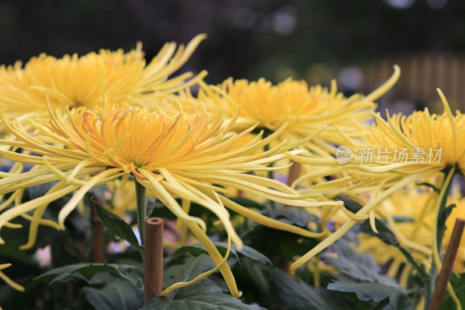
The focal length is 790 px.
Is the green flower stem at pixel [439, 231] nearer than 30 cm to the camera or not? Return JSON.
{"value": false}
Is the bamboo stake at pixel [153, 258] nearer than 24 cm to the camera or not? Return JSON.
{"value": false}
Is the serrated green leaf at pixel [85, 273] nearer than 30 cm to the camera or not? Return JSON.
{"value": false}
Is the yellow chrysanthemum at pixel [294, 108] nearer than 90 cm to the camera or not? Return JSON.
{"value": true}
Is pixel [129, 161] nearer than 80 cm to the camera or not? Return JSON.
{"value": true}
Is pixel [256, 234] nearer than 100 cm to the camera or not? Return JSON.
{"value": true}
